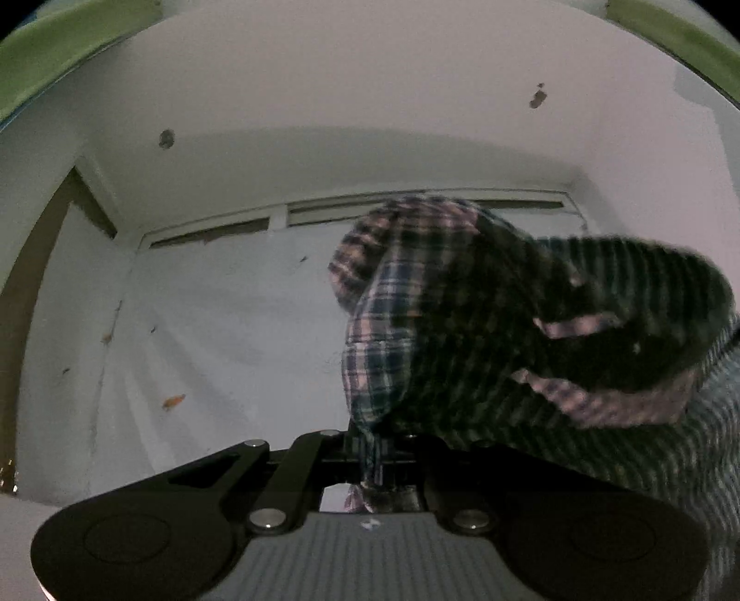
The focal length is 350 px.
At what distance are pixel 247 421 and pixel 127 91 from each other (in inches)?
38.10

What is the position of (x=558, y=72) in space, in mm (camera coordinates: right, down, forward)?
(541, -756, 694)

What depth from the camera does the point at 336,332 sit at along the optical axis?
0.794 metres

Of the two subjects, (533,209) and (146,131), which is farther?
(533,209)

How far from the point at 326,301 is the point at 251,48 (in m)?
0.704

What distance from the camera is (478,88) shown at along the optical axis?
0.765 meters

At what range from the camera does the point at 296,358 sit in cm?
75.7

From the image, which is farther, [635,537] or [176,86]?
[176,86]

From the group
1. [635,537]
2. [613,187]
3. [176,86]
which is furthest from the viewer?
[613,187]

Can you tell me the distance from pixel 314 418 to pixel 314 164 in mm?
729

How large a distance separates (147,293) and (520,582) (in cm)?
110.7

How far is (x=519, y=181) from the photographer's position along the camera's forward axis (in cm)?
104.4

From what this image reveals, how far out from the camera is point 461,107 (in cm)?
82.1

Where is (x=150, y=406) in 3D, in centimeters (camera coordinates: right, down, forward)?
(-53.0, 17.8, 69.3)

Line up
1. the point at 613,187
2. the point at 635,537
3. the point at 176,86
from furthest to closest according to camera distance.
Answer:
the point at 613,187 → the point at 176,86 → the point at 635,537

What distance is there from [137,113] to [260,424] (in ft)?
3.068

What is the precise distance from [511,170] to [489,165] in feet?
0.278

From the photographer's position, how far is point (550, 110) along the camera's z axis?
0.807m

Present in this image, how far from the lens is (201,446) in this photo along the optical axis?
2.106 ft

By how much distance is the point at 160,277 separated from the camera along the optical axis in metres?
0.914

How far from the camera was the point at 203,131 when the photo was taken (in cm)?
79.0

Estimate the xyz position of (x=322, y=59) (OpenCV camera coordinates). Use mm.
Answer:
(-128, -687, 675)

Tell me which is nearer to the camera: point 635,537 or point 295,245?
point 635,537
